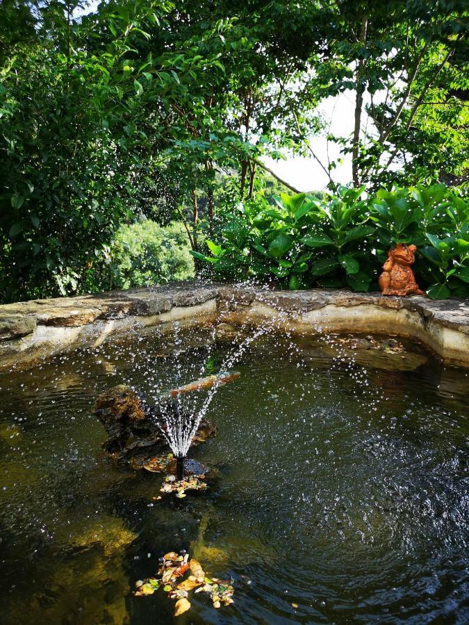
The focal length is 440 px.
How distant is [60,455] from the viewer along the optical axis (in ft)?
7.70

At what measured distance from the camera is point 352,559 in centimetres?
165

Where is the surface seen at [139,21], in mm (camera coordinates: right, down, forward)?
(-811, -2483, 3781)

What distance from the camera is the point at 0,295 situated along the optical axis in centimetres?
467

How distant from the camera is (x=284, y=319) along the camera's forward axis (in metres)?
4.83

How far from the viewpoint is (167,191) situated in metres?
8.23

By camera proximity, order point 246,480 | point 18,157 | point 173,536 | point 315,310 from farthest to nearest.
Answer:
point 315,310 → point 18,157 → point 246,480 → point 173,536

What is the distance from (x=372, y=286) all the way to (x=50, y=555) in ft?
14.9

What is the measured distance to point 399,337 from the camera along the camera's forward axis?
180 inches

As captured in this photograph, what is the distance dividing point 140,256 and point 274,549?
24.3 feet

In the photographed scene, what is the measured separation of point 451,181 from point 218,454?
10496mm

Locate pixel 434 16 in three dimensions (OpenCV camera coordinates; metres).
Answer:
(2.31, -3.42, 5.12)

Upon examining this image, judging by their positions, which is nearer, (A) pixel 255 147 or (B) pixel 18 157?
(B) pixel 18 157

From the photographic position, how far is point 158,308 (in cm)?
457

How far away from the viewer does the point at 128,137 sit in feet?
14.7

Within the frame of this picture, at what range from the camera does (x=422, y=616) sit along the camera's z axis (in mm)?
1403

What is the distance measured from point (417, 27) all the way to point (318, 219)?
302 cm

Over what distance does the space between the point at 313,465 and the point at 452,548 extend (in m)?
0.73

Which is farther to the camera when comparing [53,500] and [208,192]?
[208,192]

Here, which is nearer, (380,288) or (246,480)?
(246,480)

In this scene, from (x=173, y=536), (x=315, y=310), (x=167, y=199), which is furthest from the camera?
(x=167, y=199)

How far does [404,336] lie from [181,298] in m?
2.37

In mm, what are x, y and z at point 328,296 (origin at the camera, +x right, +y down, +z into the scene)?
(1030, -178, 4836)
